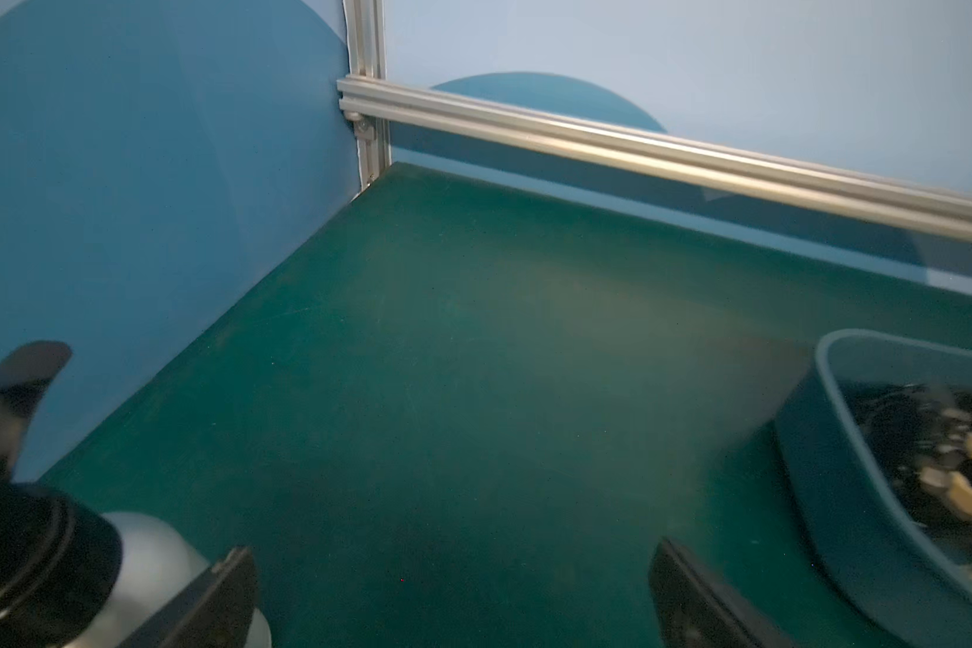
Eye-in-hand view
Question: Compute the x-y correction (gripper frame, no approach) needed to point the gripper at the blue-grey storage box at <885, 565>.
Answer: Right 18.9 centimeters; down 8.2 centimeters

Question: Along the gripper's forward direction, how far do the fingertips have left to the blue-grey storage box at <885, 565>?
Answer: 4.4 centimeters

